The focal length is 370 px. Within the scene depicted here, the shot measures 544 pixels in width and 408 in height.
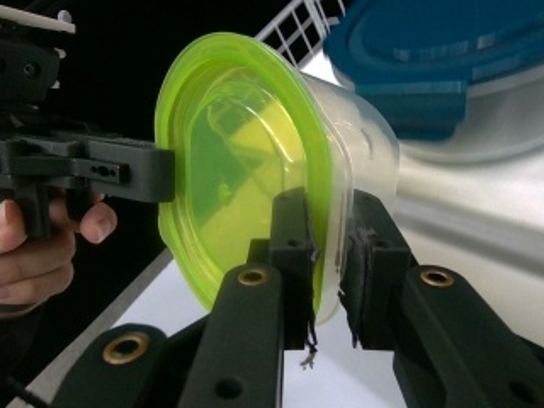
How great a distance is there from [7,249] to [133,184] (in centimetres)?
8.2

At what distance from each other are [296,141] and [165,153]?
2.77 inches

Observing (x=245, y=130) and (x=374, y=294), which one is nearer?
(x=374, y=294)

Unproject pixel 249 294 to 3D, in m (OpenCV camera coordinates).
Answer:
(-0.004, 0.016, 0.067)

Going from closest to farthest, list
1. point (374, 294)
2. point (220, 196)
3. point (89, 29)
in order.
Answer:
1. point (374, 294)
2. point (220, 196)
3. point (89, 29)

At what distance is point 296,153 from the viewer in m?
0.114

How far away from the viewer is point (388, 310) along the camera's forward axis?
77 mm

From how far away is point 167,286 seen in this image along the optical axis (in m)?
0.568

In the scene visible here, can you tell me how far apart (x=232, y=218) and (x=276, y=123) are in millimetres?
50

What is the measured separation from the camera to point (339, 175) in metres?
0.099

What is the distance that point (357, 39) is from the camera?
0.204 meters

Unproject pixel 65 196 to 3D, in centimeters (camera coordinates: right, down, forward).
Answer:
(-11.7, -0.4, 21.4)

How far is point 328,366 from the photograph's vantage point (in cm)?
36.6

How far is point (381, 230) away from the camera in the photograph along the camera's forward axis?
0.272ft

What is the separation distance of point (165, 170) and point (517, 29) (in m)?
0.155

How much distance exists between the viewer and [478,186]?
0.398 m

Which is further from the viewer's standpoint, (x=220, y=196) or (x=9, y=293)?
(x=9, y=293)
